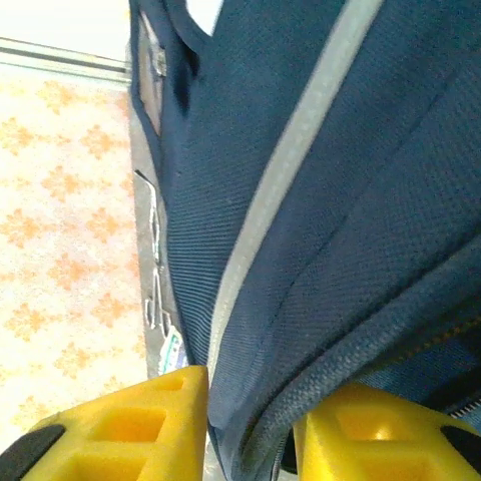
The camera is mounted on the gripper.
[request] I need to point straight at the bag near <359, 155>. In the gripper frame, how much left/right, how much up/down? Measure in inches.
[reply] 1.0 inches to the right / 1.9 inches up
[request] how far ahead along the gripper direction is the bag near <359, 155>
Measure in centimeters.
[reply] approximately 2.2 centimeters
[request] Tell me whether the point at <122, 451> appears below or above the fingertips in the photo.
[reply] below
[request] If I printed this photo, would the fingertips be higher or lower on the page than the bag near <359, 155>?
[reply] lower
